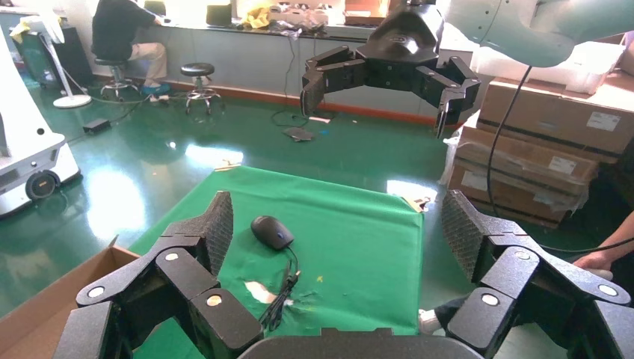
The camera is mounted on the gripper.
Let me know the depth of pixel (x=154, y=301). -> 99 mm
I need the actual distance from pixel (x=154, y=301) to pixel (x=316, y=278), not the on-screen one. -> 492 mm
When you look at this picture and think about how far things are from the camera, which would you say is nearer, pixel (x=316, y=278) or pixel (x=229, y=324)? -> pixel (x=229, y=324)
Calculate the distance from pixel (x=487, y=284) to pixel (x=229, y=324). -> 70 mm
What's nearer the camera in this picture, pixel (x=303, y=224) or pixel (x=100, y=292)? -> pixel (x=100, y=292)
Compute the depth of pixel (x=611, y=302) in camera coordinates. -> 86 mm
